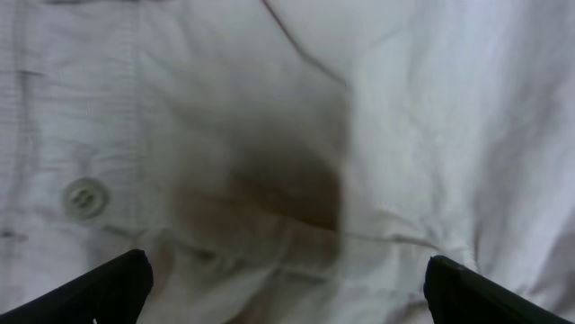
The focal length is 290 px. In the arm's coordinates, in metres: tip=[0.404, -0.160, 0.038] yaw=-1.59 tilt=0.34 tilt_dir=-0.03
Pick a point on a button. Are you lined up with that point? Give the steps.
Button: at (84, 197)
Going straight down, the gripper lands at: (286, 223)
Gap right in the picture: about -0.094 m
Gap up in the picture: about 0.012 m
Picture right, in the arm's axes = (cos(yaw), sin(yaw)) = (cos(-1.59), sin(-1.59)) = (-0.019, -1.000)
Picture up, in the arm's axes = (-sin(yaw), cos(yaw)) = (1.000, -0.019)
Move = gap right * picture right + gap up * picture up = -0.094 * (-0.019, -1.000) + 0.012 * (1.000, -0.019) = (0.014, 0.094) m
Target = tip + move = (0.404, -0.160) + (0.014, 0.094) = (0.418, -0.066) m
Distance to move = sqrt(0.014^2 + 0.094^2) = 0.095 m
Lined up (within 0.02 m)? 0.095 >= 0.02, so no
